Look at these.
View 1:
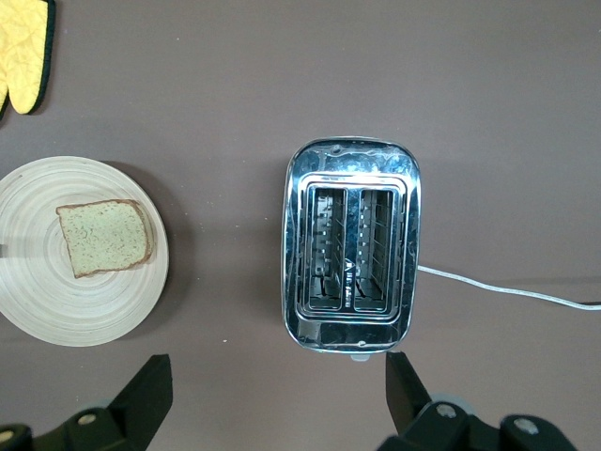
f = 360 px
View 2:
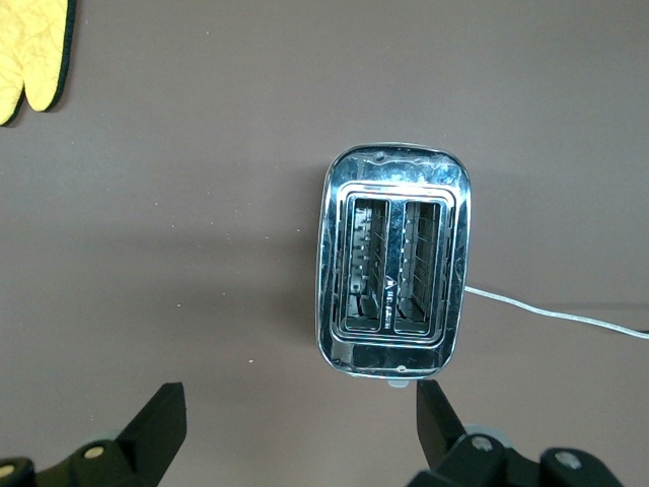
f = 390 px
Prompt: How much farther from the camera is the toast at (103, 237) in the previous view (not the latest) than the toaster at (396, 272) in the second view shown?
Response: 16.9 centimeters

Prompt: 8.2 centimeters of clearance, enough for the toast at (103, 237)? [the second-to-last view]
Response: No

